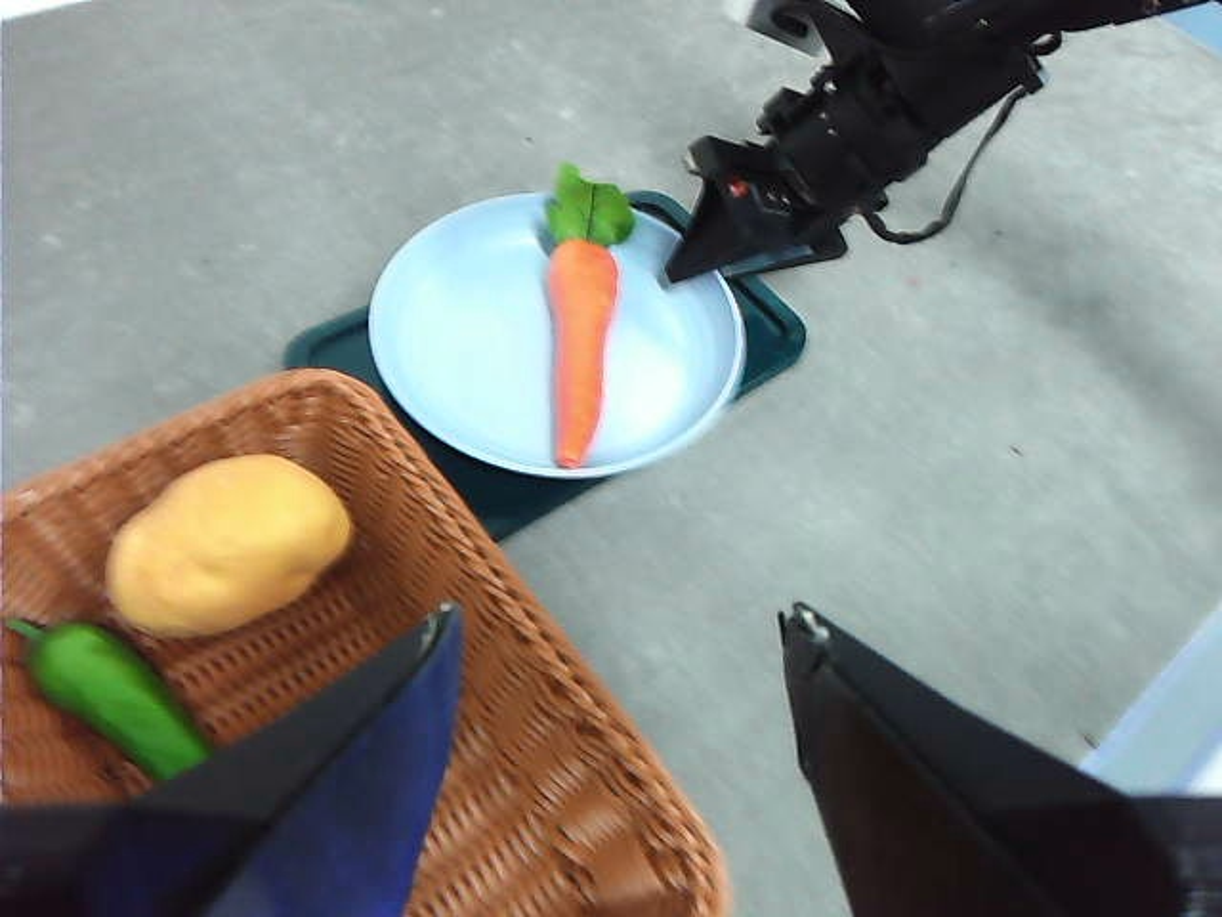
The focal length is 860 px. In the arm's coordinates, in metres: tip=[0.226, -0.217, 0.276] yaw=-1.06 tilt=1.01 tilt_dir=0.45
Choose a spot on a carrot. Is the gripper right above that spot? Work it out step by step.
Carrot: pixel (583, 344)
Spot straight below the gripper: below the picture
Error right in the picture: about -0.001 m
Error up in the picture: about 0.293 m
Picture right, in the arm's axes = (cos(yaw), sin(yaw)) = (cos(-1.06), sin(-1.06)) = (0.489, -0.872)
Picture up, in the arm's axes = (-sin(yaw), cos(yaw)) = (0.872, 0.489)
Move = error right * picture right + error up * picture up = -0.001 * (0.489, -0.872) + 0.293 * (0.872, 0.489) = (0.255, 0.144) m
Target = tip + move = (0.226, -0.217) + (0.255, 0.144) = (0.481, -0.073) m
Distance to move = sqrt(0.255^2 + 0.144^2) = 0.293 m
Lined up (within 0.02 m)? 0.293 >= 0.02, so no
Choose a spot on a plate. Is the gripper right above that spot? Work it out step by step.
Plate: pixel (461, 344)
Spot straight below the gripper: below the picture
Error right in the picture: about -0.071 m
Error up in the picture: about 0.303 m
Picture right, in the arm's axes = (cos(yaw), sin(yaw)) = (cos(-1.06), sin(-1.06)) = (0.489, -0.872)
Picture up, in the arm's axes = (-sin(yaw), cos(yaw)) = (0.872, 0.489)
Move = error right * picture right + error up * picture up = -0.071 * (0.489, -0.872) + 0.303 * (0.872, 0.489) = (0.229, 0.210) m
Target = tip + move = (0.226, -0.217) + (0.229, 0.210) = (0.455, -0.007) m
Distance to move = sqrt(0.229^2 + 0.210^2) = 0.311 m
Lined up (within 0.02 m)? 0.311 >= 0.02, so no
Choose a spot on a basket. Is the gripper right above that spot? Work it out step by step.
Basket: pixel (480, 633)
Spot straight below the gripper: below the picture
Error right in the picture: about -0.040 m
Error up in the picture: about 0.112 m
Picture right, in the arm's axes = (cos(yaw), sin(yaw)) = (cos(-1.06), sin(-1.06)) = (0.489, -0.872)
Picture up, in the arm's axes = (-sin(yaw), cos(yaw)) = (0.872, 0.489)
Move = error right * picture right + error up * picture up = -0.040 * (0.489, -0.872) + 0.112 * (0.872, 0.489) = (0.078, 0.090) m
Target = tip + move = (0.226, -0.217) + (0.078, 0.090) = (0.304, -0.127) m
Distance to move = sqrt(0.078^2 + 0.090^2) = 0.119 m
Lined up (within 0.02 m)? 0.119 >= 0.02, so no
